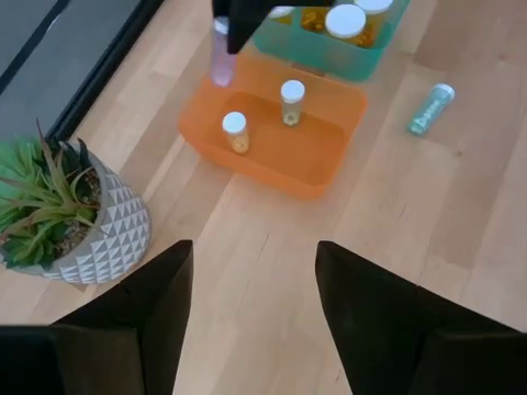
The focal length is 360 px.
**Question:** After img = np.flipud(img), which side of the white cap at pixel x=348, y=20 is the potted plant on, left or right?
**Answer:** left

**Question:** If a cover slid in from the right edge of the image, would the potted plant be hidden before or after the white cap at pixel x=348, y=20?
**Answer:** after

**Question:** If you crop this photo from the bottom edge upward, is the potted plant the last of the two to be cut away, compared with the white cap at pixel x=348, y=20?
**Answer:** no

